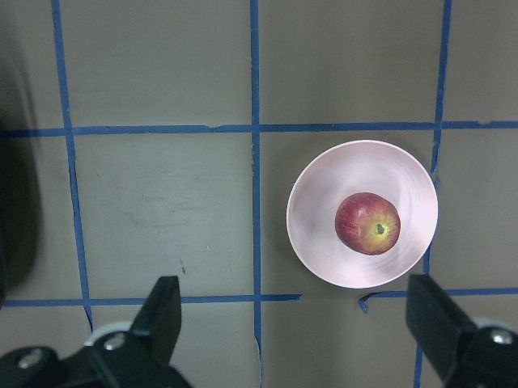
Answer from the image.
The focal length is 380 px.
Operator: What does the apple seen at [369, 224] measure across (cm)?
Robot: 7.6
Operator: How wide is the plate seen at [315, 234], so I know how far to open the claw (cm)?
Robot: 19.5
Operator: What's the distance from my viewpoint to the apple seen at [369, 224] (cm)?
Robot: 43.8
